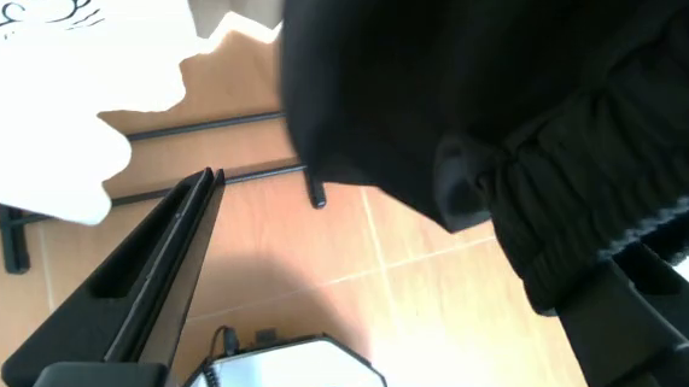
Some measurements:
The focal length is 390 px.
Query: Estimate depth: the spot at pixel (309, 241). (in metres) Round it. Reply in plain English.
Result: The spot at pixel (309, 241) lies at roughly 1.10m from the camera.
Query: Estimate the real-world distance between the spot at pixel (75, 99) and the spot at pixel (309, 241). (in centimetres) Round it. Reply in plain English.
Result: In the real scene, the spot at pixel (75, 99) and the spot at pixel (309, 241) are separated by 68cm, point to point.
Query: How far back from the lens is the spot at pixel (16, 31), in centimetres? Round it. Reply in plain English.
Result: From the viewpoint of this photo, the spot at pixel (16, 31) is 42cm away.
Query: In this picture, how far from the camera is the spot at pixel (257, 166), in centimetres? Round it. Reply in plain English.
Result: From the lens, the spot at pixel (257, 166) is about 110cm away.
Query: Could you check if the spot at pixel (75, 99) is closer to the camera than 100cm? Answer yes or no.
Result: yes
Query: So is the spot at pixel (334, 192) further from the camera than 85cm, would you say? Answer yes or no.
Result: yes
